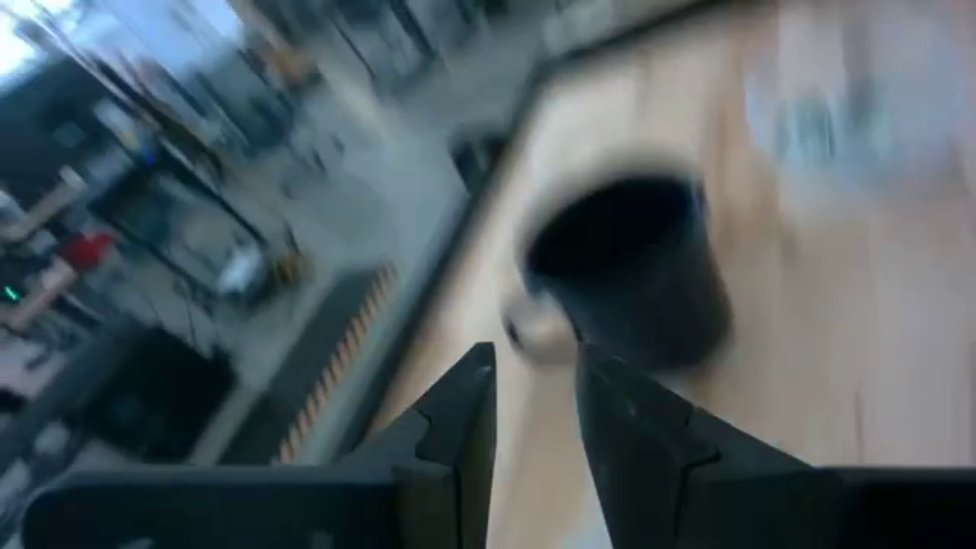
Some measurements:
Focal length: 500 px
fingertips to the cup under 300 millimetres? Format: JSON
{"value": true}
